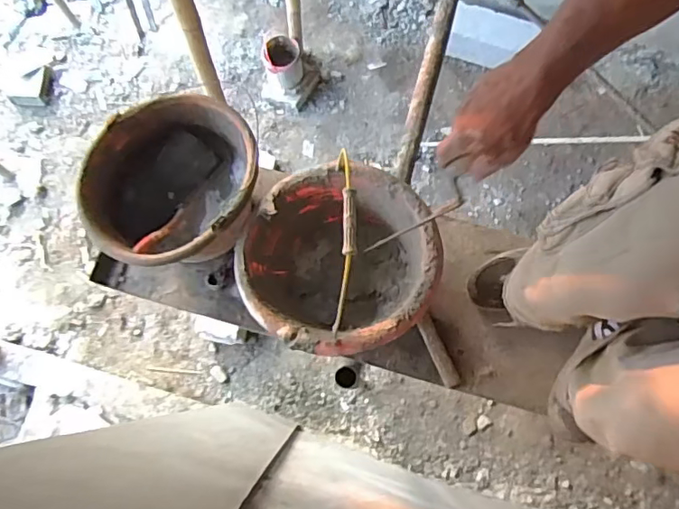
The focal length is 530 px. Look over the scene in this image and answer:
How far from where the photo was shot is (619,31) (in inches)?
15.67

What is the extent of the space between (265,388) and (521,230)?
1.492 metres

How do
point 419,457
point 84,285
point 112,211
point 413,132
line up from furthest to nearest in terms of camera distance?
point 84,285 → point 419,457 → point 413,132 → point 112,211

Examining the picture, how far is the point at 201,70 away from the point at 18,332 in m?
1.753

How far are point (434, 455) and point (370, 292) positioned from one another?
1.749 metres

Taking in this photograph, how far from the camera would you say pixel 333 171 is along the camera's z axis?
2.615 feet

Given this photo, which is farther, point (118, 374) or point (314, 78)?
point (314, 78)

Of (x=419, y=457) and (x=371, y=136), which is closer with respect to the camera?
(x=419, y=457)

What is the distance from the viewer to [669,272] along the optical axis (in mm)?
469

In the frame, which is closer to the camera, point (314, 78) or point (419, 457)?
point (419, 457)

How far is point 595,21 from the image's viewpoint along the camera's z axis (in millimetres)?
399

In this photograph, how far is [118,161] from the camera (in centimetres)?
85.5

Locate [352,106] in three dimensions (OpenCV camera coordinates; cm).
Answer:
(7.2, -80.7, 288.8)

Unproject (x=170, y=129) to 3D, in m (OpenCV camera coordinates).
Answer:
(-0.282, -0.208, 0.880)

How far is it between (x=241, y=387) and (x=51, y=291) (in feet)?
3.519

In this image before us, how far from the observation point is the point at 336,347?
735mm

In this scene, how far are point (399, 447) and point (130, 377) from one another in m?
1.288

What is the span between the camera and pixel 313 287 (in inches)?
36.11

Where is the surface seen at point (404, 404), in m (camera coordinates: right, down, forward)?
(0.306, 0.712, 2.499)

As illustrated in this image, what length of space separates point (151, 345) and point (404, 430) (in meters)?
1.280

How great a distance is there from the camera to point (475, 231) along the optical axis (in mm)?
990

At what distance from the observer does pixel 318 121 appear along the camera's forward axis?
9.344ft

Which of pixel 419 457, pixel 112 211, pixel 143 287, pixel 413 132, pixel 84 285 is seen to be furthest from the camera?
pixel 84 285
